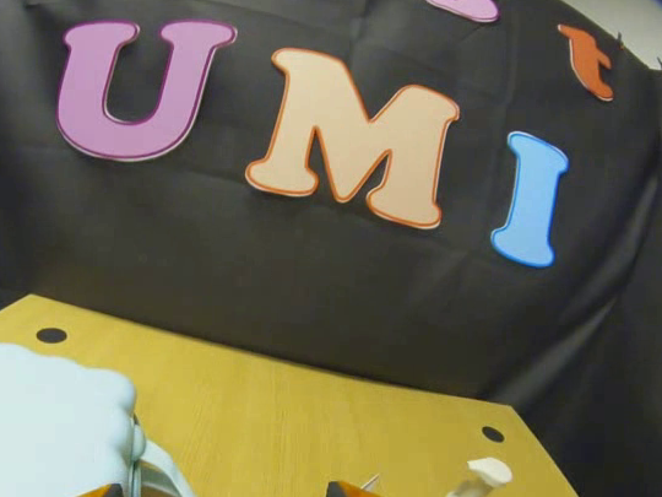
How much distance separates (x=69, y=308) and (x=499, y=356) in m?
0.887

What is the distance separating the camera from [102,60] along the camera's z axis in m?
0.523

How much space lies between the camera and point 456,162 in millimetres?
661

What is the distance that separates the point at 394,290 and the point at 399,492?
1.235 ft

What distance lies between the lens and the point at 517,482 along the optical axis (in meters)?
0.522

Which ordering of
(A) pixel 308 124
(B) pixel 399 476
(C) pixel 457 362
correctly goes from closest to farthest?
(B) pixel 399 476
(A) pixel 308 124
(C) pixel 457 362

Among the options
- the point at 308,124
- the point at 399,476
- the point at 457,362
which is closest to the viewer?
the point at 399,476

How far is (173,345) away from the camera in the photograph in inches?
24.99

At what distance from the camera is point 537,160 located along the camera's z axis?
687mm

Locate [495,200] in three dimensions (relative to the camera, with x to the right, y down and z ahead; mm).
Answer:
(309, -111, 684)

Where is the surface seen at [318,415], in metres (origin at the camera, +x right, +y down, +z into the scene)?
(-0.011, 0.293, 0.564)

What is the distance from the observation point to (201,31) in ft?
1.786

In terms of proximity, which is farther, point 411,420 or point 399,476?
point 411,420

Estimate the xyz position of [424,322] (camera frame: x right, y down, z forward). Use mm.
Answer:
(178, 146, 706)

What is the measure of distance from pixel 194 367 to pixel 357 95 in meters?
0.581

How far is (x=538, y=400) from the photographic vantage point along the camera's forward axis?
0.802 meters

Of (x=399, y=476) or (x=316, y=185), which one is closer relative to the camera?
(x=399, y=476)

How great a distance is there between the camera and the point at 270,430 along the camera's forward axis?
1.603 ft

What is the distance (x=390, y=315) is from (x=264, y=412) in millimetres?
298

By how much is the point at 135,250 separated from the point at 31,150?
11.72 inches

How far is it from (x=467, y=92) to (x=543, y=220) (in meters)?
0.303

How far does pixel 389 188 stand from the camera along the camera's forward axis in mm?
643

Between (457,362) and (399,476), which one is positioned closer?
(399,476)
